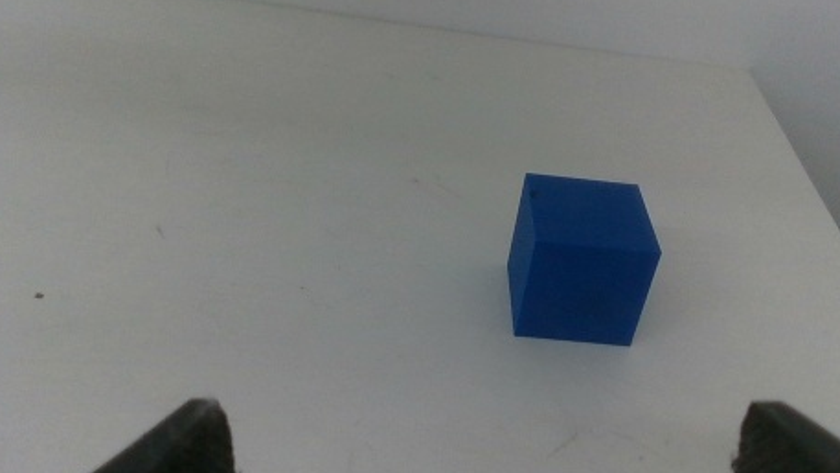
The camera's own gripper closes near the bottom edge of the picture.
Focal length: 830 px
[request] In a straight line, how far is the blue cube from the fingertips (mm)? Tell me briefly.
[reply] 217 mm, roughly.
